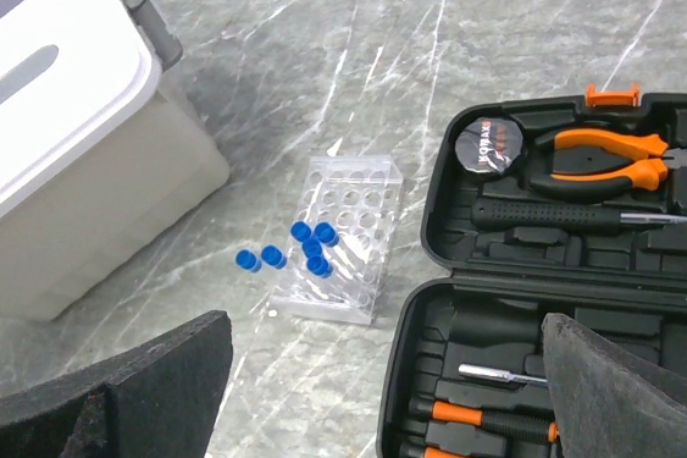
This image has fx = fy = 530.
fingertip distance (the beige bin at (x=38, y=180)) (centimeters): 35.6
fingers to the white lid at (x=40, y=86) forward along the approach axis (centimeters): 29.0
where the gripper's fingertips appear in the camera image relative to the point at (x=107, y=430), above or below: above
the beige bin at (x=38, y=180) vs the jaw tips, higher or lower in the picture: higher
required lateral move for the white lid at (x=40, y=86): left
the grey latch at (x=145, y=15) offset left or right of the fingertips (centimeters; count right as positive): -20.9
